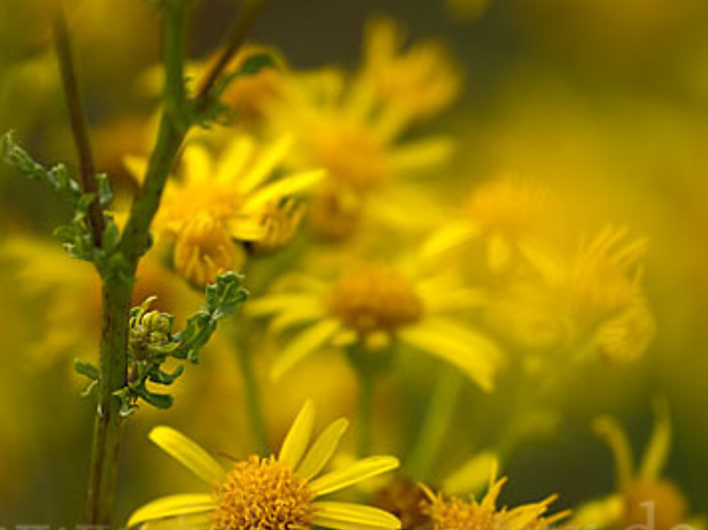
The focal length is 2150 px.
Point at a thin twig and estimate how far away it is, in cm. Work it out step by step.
Pixel: (78, 124)
Edge pixels: (58, 10), (100, 246)
Apparent size = √((100 - 58)² + (246 - 10)²) = 240 px
True size ≈ 1.7 cm
Depth = focal length × true size / apparent size = 2150 × 1.7 / 240 = 15.2 cm
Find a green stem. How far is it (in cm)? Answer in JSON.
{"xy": [122, 293], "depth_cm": 15.4}
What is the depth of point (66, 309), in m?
0.200
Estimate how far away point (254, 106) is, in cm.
20.0
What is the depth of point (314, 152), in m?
0.200
